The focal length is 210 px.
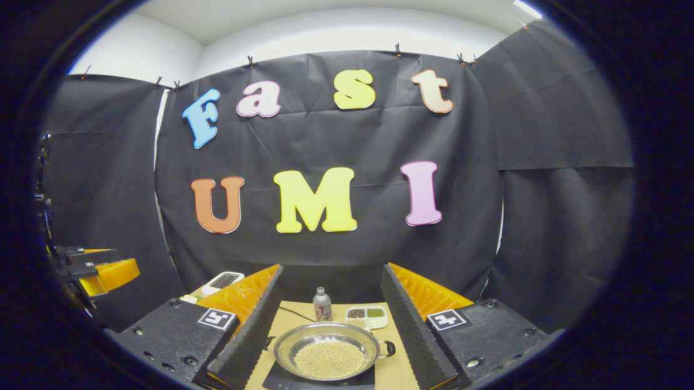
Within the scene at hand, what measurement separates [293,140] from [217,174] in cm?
43.3

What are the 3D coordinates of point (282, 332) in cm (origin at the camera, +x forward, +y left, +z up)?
(55.4, 22.2, -57.8)

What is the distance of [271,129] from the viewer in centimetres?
84.4

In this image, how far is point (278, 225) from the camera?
856 millimetres

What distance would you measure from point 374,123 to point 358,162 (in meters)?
0.21

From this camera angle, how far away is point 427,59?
0.78m

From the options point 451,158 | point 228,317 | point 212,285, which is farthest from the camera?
point 451,158

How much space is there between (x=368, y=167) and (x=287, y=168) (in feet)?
1.15

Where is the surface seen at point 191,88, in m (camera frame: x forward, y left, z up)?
(0.806, 0.952, 0.753)

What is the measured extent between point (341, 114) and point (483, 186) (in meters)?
0.74

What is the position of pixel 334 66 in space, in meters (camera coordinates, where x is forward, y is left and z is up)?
(0.823, 0.050, 0.728)

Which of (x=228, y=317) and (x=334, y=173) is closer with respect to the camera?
(x=228, y=317)

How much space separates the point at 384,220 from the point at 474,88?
0.89 metres

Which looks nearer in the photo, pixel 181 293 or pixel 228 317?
pixel 228 317

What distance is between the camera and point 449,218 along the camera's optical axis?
0.81m

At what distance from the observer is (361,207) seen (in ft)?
2.77

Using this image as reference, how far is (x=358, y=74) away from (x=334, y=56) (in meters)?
0.18

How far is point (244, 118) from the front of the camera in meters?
0.84

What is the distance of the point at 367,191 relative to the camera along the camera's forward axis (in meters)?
0.84

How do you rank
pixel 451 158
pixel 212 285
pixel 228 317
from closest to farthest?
1. pixel 228 317
2. pixel 212 285
3. pixel 451 158

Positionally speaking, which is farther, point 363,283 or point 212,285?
point 363,283

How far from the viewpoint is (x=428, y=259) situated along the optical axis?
83.5 cm

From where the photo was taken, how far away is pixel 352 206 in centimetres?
84.6
